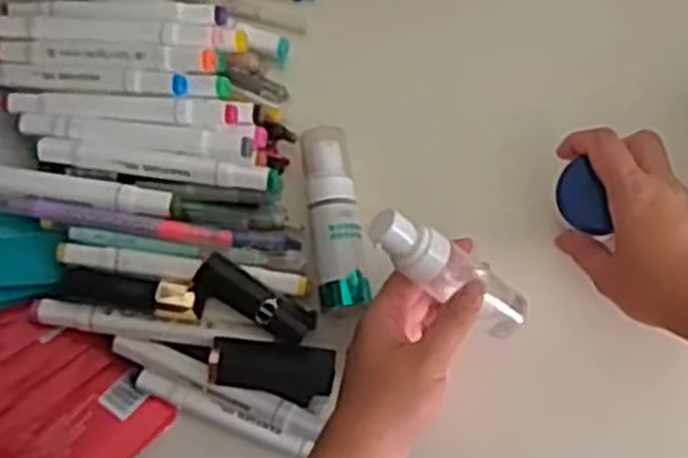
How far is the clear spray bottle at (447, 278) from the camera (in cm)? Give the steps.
Edges: (372, 221), (521, 326)
Real size ≈ 10.7 cm
Size in the image = √((521 − 372)² + (326 − 221)²) = 182 px
Focal length ≈ 880 px
Depth = focal length × real size ÷ size in the image = 880 × 10.7 ÷ 182 = 51.7 cm
